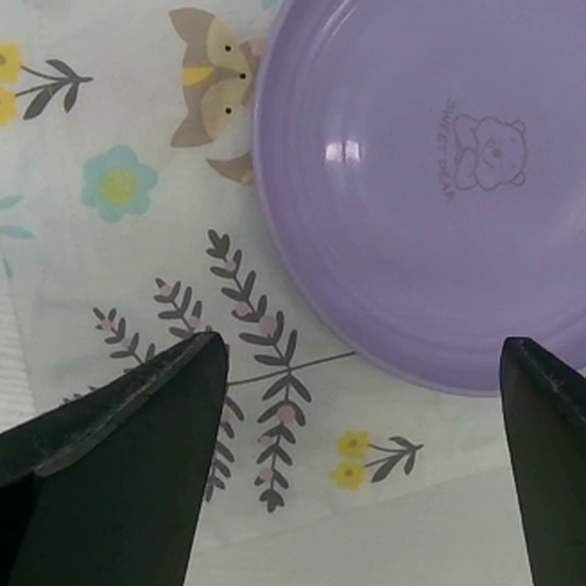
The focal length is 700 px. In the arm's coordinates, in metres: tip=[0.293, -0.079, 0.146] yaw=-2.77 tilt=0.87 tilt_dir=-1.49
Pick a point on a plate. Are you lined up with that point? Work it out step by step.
Plate: pixel (486, 135)
Where the gripper would land, going straight down: (266, 294)
Offset right in the picture ≈ 0.090 m
Offset up in the picture ≈ 0.064 m
Picture right, in the arm's axes = (cos(yaw), sin(yaw)) = (cos(-2.77), sin(-2.77)) = (-0.932, -0.363)
Picture up, in the arm's axes = (-sin(yaw), cos(yaw)) = (0.363, -0.932)
Move = offset right × picture right + offset up × picture up = 0.090 × (-0.932, -0.363) + 0.064 × (0.363, -0.932) = (-0.061, -0.092) m
Goal = tip + move = (0.293, -0.079) + (-0.061, -0.092) = (0.232, -0.171) m
Distance to move = √((-0.061)² + (-0.092)²) = 0.110 m
Lined up (within 0.02 m)? 0.110 ≥ 0.02, so no
